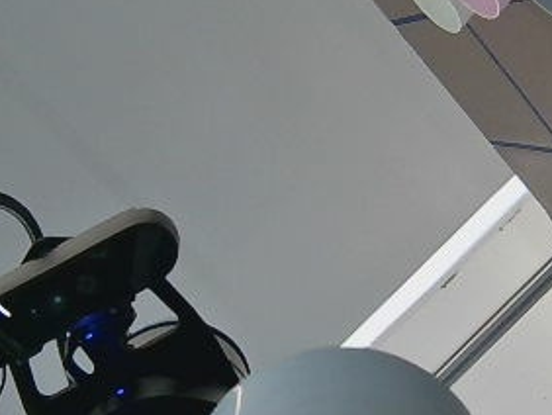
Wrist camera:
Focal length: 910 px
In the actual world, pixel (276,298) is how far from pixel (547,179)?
Just about 128.6 centimetres.

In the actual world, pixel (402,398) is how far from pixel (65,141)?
Just about 223.3 centimetres.

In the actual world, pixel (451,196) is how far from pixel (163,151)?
Just about 81.1 centimetres.

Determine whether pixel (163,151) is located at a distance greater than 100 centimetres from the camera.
Yep

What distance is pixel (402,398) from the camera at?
About 16.1 centimetres from the camera.

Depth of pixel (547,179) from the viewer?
The camera is 131.3 centimetres from pixel (547,179).

